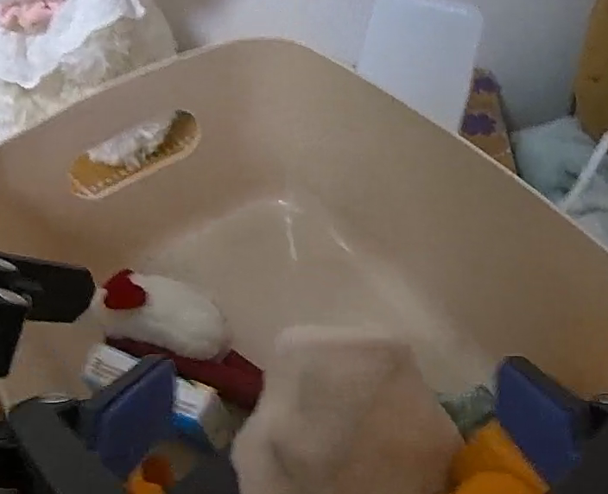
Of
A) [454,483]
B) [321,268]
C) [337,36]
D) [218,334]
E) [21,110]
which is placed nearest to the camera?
[454,483]

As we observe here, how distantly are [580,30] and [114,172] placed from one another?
382 mm

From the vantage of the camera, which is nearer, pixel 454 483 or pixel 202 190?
pixel 454 483

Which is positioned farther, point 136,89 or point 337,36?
point 337,36

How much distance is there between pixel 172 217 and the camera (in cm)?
38.5

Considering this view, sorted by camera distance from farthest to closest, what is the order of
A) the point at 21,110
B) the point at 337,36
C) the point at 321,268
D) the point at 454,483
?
1. the point at 337,36
2. the point at 21,110
3. the point at 321,268
4. the point at 454,483

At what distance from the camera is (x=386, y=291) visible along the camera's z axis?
1.153 ft

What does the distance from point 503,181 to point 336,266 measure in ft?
0.451

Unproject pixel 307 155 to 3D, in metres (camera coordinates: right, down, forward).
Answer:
(0.002, -0.053, 0.372)

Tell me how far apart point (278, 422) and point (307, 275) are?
0.501ft

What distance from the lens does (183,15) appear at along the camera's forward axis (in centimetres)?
50.4

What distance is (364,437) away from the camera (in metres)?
0.219

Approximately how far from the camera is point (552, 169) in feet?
1.406

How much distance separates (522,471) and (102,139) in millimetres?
260

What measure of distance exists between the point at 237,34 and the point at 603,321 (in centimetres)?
39.4

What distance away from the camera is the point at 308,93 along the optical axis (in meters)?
0.341

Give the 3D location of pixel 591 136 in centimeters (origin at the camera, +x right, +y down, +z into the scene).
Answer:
(20.9, -8.0, 43.1)

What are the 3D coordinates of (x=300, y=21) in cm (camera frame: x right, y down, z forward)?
(-0.5, -18.3, 50.1)

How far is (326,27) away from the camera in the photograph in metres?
0.503

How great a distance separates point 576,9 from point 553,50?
1.67 inches

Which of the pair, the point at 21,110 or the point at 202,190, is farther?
the point at 21,110

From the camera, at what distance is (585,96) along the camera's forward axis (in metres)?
0.419

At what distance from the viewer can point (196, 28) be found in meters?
0.512
